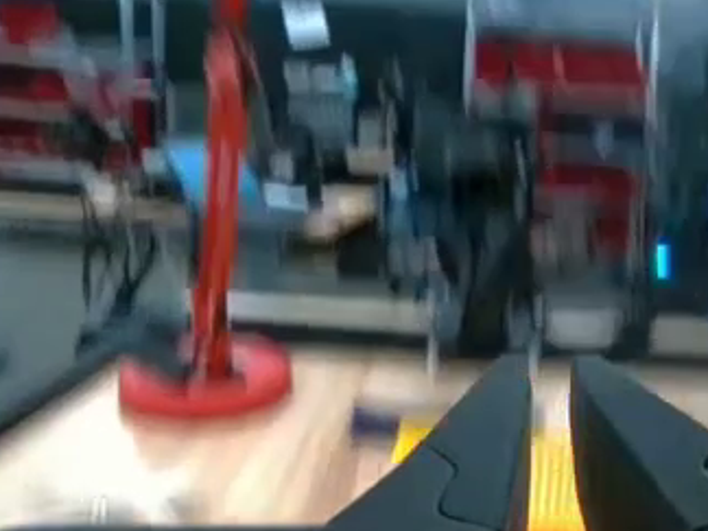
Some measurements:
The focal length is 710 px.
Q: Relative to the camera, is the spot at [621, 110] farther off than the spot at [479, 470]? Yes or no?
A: yes
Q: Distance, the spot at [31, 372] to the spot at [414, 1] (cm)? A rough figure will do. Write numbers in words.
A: two hundred fifty-one centimetres
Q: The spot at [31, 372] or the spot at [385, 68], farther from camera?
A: the spot at [385, 68]
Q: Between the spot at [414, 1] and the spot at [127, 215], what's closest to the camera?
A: the spot at [127, 215]
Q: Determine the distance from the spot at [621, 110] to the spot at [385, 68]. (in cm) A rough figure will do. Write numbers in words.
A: one hundred twenty-six centimetres
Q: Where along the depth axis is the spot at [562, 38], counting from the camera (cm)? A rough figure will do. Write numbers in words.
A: three hundred forty-eight centimetres
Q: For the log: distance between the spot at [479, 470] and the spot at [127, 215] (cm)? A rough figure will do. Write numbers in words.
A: two hundred thirty-six centimetres
